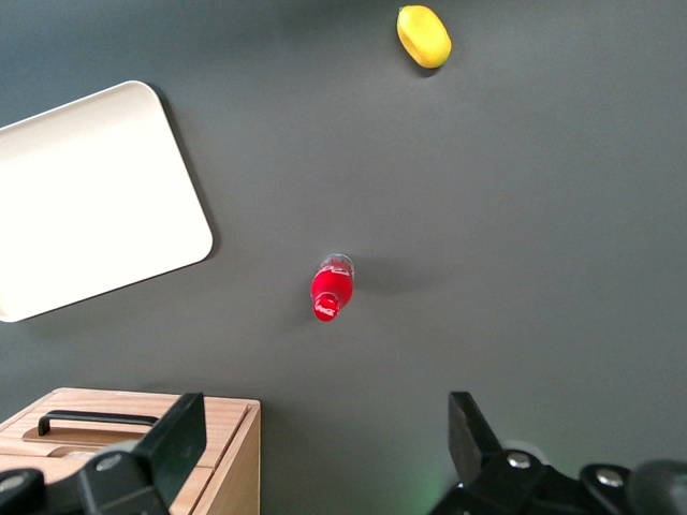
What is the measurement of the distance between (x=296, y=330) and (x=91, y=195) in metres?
0.364

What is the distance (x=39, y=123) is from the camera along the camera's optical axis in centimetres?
58.8

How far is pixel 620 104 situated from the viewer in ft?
1.857

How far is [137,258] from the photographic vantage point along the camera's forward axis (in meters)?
0.621

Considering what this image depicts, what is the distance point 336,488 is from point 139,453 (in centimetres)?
67.3

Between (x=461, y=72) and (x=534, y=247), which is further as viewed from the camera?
(x=534, y=247)

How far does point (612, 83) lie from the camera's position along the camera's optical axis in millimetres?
561

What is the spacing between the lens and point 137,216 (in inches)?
24.02

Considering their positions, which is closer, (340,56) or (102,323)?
(340,56)

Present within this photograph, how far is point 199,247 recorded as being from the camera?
61.7cm

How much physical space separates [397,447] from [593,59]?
2.110 ft

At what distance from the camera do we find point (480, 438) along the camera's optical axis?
10.7cm

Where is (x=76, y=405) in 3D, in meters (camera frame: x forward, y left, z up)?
(0.634, 0.421, -0.228)

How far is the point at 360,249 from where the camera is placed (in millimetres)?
613

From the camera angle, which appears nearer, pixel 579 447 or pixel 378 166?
pixel 378 166

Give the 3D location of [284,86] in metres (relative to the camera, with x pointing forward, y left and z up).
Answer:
(0.574, 0.088, 0.240)

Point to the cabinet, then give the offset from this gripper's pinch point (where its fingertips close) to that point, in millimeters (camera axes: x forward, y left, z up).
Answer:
(225, 421), offset (460, 173, -190)

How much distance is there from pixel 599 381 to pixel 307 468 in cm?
48.9

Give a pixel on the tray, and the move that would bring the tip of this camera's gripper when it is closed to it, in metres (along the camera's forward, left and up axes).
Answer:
(91, 197), offset (0.451, 0.369, 0.142)

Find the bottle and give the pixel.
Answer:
[334,287]

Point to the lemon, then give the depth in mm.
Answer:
[423, 35], 525 mm
